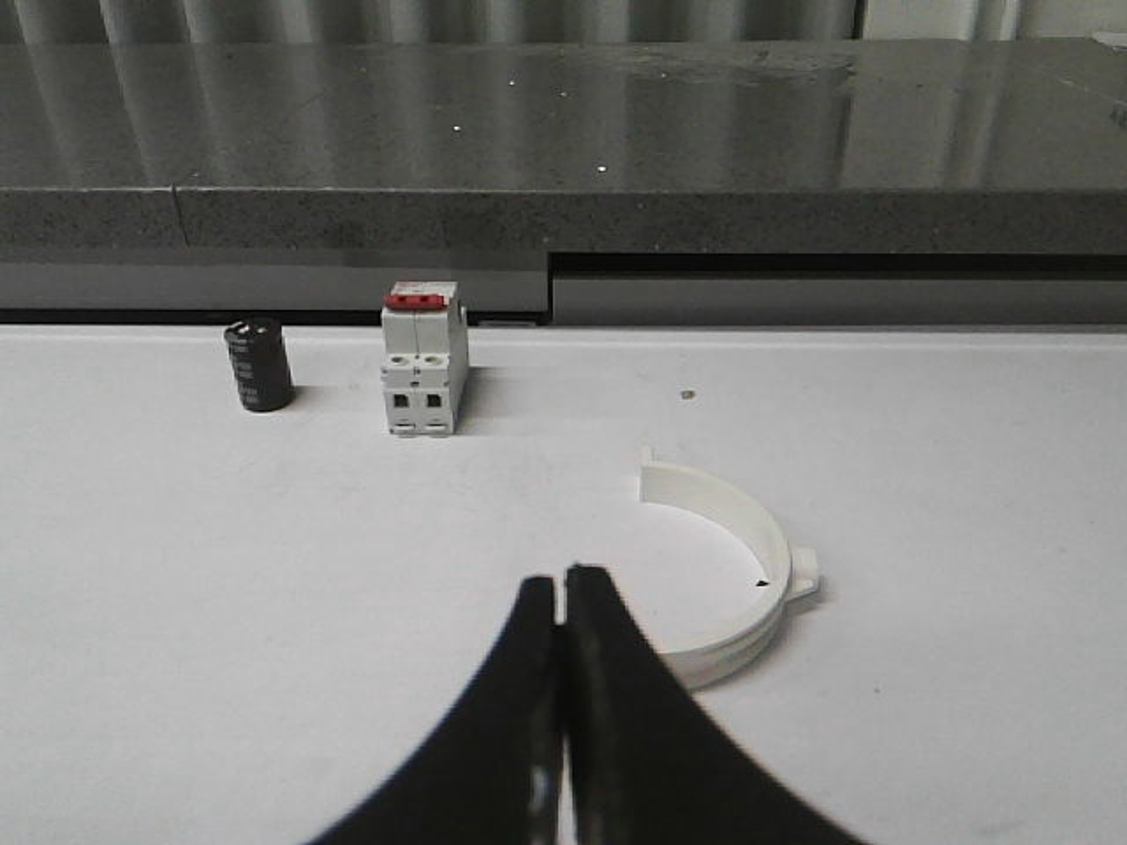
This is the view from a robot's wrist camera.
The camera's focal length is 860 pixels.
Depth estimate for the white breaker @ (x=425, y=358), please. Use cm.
I'd estimate 45.7 centimetres.

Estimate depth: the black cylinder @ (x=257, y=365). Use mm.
About 479 millimetres from the camera.

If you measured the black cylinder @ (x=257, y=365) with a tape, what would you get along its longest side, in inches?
Approximately 2.1 inches.

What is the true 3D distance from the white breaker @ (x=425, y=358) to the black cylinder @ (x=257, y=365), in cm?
Roughly 9.8 centimetres.

